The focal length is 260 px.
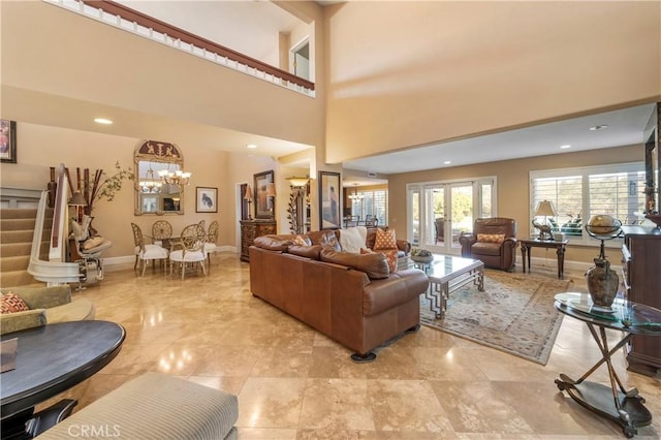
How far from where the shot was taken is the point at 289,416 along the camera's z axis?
171 cm

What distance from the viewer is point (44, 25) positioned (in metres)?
2.70

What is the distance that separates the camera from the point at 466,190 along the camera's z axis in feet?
24.1

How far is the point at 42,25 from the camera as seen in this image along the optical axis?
269 cm

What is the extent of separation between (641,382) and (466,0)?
4.33 m

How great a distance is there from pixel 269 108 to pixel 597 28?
4.11 m

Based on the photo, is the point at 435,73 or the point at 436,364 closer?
the point at 436,364

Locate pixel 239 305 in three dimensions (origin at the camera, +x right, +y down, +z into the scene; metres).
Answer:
(-1.31, 1.22, 3.74)

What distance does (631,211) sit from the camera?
5012 mm

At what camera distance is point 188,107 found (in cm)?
354

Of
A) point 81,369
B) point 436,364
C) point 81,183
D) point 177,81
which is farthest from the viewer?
point 81,183

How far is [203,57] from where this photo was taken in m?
3.69

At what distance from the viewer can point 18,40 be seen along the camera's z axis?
2.58 metres

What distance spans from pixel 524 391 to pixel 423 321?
4.11ft

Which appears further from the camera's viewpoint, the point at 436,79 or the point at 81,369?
the point at 436,79

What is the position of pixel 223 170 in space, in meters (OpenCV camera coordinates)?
(-3.47, -1.59, 8.47)

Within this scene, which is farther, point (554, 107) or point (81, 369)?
point (554, 107)

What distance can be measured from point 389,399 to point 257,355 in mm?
1239

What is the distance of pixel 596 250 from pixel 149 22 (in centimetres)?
873

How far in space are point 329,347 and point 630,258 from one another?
2754 millimetres

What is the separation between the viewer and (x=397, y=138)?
4215mm

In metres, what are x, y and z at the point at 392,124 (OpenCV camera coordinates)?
(1.02, -1.56, 4.27)

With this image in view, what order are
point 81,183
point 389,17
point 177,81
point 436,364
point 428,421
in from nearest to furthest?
point 428,421 → point 436,364 → point 177,81 → point 389,17 → point 81,183
